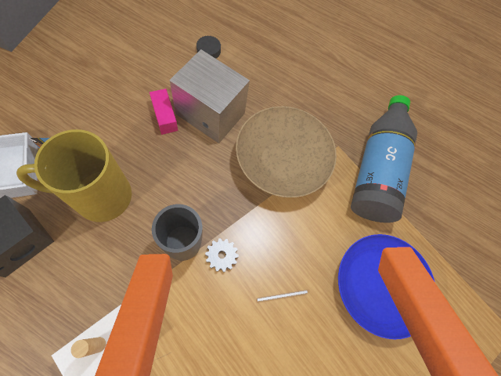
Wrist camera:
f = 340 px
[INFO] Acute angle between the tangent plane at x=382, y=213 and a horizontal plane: 90°
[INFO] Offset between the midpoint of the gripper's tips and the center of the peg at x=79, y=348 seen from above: 15 cm
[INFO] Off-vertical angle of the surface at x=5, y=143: 2°
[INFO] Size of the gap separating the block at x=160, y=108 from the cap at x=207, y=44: 10 cm
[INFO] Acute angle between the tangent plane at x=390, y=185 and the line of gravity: 89°
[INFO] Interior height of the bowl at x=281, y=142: 4 cm
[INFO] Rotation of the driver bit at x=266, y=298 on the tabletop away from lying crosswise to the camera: 9°
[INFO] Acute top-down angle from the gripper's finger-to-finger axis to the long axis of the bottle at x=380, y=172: 69°
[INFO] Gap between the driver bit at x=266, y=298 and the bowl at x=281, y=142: 12 cm
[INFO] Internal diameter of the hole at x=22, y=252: 3 cm
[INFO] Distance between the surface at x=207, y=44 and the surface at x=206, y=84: 15 cm
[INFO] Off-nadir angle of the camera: 22°
